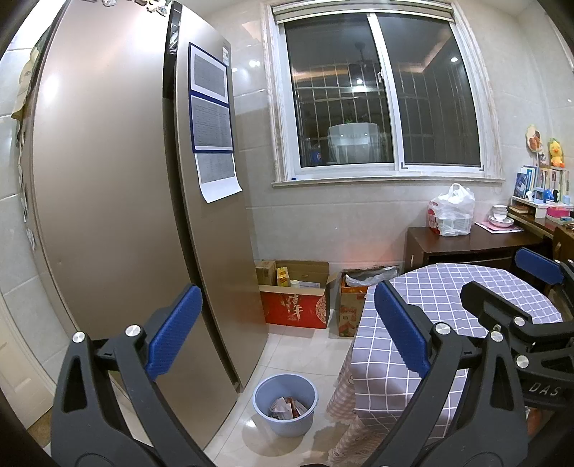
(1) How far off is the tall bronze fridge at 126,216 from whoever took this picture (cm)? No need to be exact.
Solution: Its depth is about 43 centimetres.
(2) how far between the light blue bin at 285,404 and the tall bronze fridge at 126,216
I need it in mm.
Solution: Looks like 950 millimetres.
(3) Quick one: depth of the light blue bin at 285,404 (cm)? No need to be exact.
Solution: Somewhere near 73 centimetres.
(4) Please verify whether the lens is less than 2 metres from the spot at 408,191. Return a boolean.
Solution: True
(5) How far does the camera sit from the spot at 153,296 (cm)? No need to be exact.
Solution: 49 centimetres from the camera.
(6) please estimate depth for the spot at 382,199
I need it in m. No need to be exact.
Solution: About 1.27 metres from the camera.
